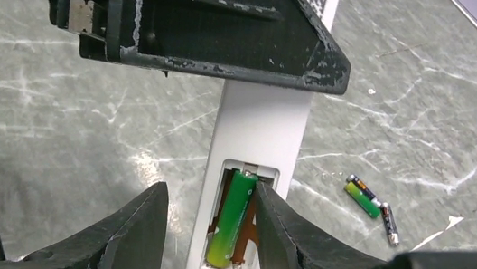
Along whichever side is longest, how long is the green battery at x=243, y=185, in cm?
4 centimeters
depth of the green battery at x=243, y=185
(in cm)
15 centimeters
